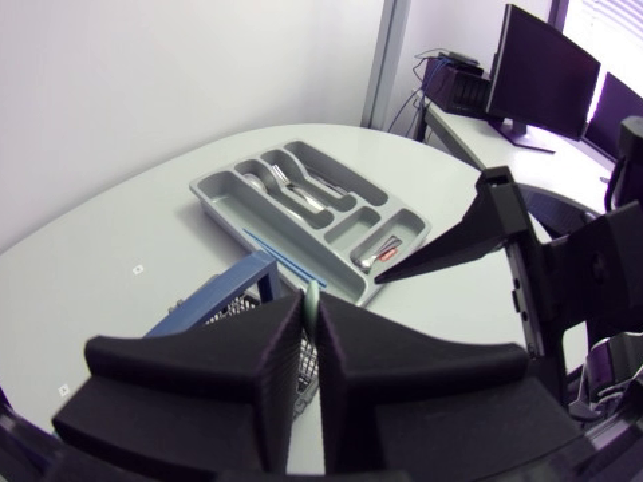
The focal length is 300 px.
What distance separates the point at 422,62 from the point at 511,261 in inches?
57.28

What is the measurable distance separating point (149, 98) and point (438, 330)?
71.0cm

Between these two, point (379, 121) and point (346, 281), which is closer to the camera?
point (346, 281)

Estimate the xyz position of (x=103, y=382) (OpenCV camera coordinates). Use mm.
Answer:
(-36, 25, 37)

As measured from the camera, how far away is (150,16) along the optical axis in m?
0.407

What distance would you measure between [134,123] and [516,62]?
4.046 ft

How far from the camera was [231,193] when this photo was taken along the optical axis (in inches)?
22.25

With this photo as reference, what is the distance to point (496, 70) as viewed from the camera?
0.836 meters

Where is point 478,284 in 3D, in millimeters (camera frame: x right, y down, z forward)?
(282, 82, 491)

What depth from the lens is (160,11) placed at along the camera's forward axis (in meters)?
0.413

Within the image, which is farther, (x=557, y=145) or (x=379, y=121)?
(x=557, y=145)

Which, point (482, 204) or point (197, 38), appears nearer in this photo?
point (482, 204)

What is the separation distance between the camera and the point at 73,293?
0.363 meters

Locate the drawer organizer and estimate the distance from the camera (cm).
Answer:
(232,201), 56.1 cm

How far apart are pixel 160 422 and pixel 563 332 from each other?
0.594ft

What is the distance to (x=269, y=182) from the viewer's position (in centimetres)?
57.9

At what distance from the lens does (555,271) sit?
12.5 centimetres

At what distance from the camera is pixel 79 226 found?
459 millimetres
